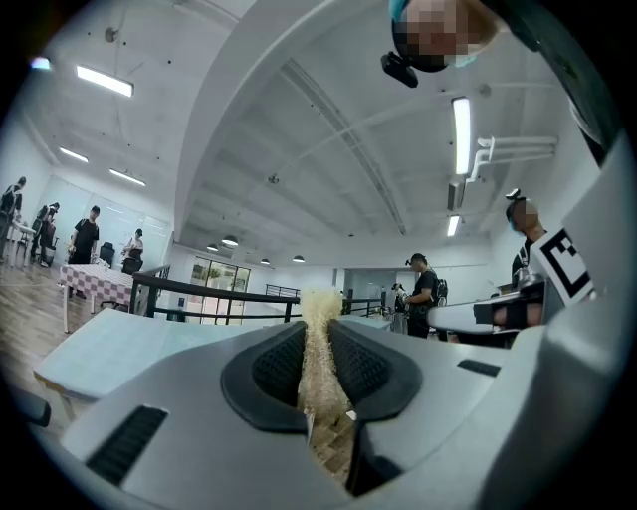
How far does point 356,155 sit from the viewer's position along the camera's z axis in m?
2.255

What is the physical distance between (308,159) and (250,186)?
188.7 cm

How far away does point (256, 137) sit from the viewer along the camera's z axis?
7.158 ft

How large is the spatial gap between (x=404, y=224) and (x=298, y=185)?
3414 mm

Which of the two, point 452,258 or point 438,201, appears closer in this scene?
point 438,201

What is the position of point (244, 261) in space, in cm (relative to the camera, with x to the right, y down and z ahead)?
(-326.9, 50.9, 641.3)

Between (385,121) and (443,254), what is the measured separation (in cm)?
464.8

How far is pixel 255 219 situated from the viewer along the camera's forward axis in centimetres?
543.4

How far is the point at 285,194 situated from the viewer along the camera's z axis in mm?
4040

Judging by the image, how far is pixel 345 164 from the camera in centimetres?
281.1

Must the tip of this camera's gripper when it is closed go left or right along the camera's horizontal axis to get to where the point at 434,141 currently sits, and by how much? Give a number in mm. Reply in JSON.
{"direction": "right", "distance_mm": 1920}

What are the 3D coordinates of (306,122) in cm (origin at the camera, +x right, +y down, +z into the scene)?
(-16.9, -206.3, 198.2)

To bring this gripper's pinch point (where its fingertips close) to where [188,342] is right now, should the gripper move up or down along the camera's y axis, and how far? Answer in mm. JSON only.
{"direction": "down", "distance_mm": 432}

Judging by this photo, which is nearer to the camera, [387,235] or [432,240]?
[432,240]

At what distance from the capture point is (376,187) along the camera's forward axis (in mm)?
3001

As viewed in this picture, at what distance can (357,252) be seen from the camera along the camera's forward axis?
5.884 meters

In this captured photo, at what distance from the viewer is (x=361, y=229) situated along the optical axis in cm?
561.9

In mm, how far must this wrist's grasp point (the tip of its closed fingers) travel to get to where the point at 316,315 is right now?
9

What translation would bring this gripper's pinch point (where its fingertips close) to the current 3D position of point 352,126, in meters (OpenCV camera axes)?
(0.437, -1.582, 1.401)

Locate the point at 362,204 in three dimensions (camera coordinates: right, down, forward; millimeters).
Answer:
(1338, -1323, 4157)

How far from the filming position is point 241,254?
20.915 feet

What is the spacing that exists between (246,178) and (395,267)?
5514 millimetres

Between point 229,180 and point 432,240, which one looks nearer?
point 229,180

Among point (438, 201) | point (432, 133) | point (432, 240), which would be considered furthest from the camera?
point (432, 240)

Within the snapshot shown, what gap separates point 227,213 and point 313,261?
4044 mm

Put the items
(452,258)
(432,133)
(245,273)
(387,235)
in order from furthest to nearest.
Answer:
(245,273) → (387,235) → (452,258) → (432,133)

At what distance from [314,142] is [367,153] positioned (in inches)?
38.57
